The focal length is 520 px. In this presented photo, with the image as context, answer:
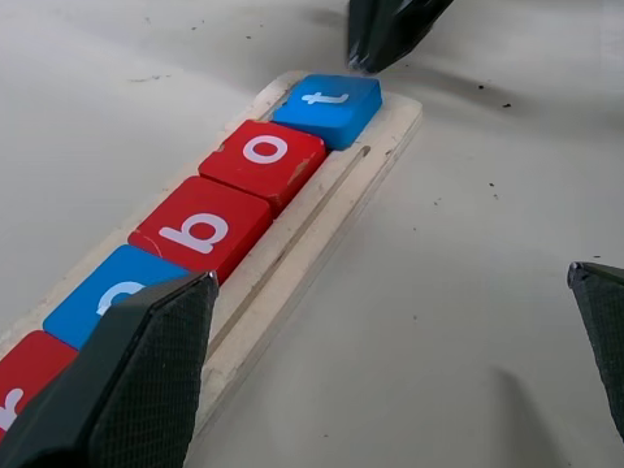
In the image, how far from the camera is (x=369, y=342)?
131 millimetres

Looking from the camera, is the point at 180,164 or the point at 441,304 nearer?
the point at 441,304

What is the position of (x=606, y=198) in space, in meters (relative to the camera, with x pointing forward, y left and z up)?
(0.158, -0.094, 0.012)

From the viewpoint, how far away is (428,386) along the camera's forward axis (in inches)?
4.80

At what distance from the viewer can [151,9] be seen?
262 mm

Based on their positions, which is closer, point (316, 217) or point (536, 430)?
point (536, 430)

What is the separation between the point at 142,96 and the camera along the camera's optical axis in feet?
0.697

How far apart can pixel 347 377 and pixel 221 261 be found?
0.044m

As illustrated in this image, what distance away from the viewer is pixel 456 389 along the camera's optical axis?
0.121 metres

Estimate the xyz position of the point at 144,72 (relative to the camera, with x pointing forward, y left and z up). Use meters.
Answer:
(0.224, 0.070, 0.068)

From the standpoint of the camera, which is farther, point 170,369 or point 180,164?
point 180,164

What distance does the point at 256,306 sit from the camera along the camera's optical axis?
0.138m

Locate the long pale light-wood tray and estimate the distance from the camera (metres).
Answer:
(325, 222), 0.158 metres

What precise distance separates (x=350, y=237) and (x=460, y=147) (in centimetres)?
5.6

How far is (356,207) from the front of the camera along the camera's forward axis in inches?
6.40

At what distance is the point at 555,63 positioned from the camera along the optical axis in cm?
20.9
